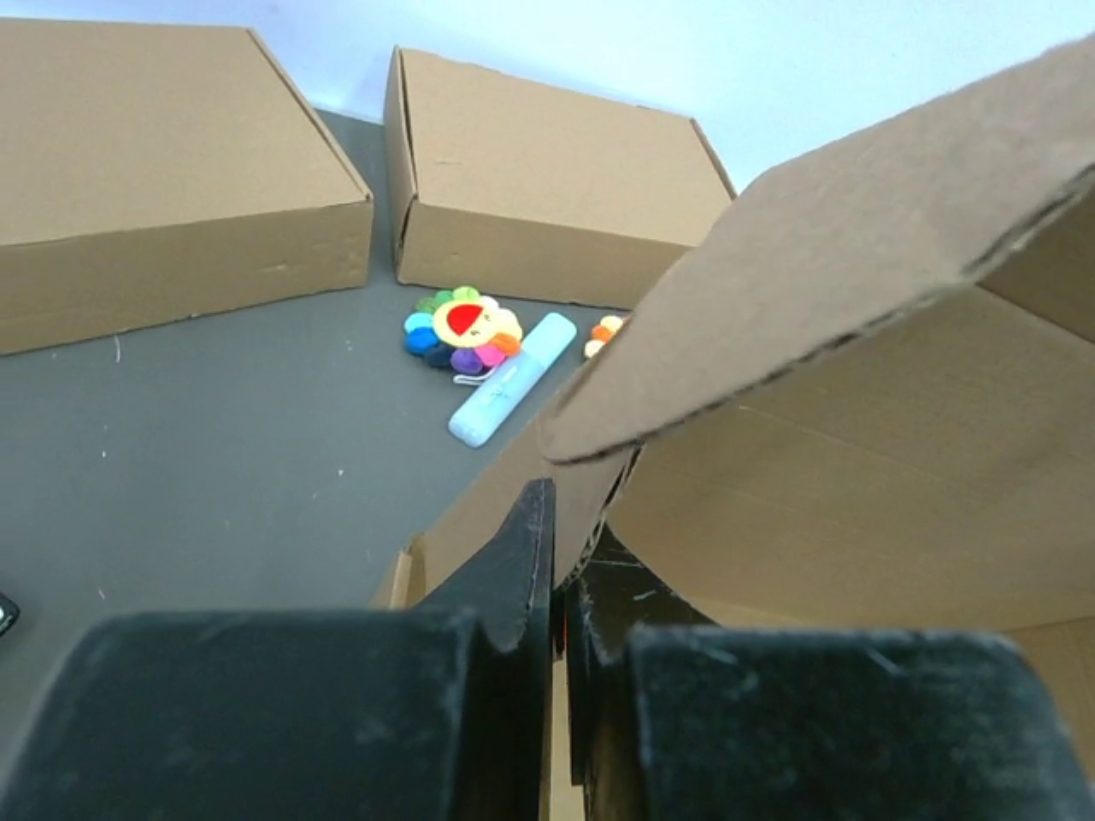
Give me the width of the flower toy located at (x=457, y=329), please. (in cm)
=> roughly 6.7 cm
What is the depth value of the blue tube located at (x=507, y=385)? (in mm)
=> 391 mm from the camera.
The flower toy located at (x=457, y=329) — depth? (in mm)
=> Its depth is about 401 mm.
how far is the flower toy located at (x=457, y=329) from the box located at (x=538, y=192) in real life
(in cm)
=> Estimated: 11.2 cm.
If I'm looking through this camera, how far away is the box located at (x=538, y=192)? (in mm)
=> Roughly 439 mm from the viewpoint.
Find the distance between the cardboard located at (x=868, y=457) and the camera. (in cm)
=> The camera is 20.6 cm from the cardboard located at (x=868, y=457).
